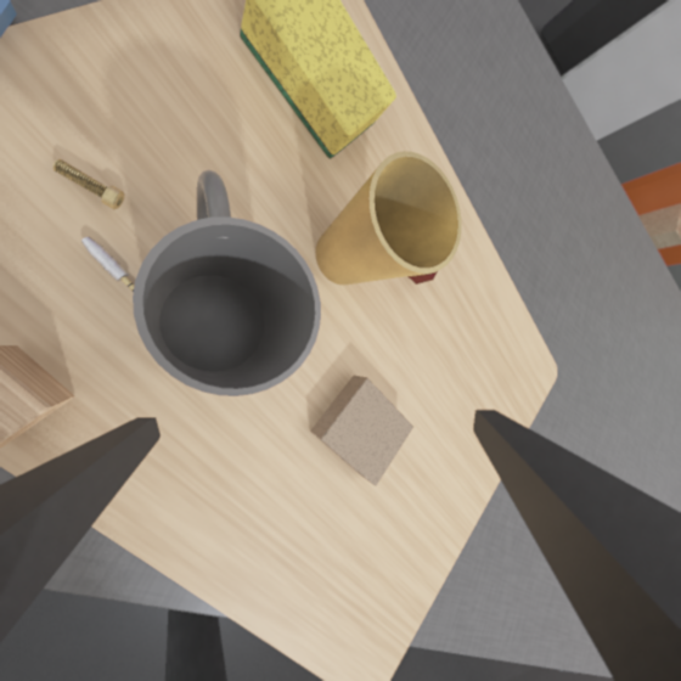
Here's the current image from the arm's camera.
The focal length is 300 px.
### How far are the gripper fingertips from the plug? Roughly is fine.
Around 17 cm to the plug.

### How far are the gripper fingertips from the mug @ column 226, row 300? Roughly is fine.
Around 14 cm to the mug @ column 226, row 300.

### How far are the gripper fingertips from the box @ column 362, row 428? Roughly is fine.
Around 15 cm to the box @ column 362, row 428.

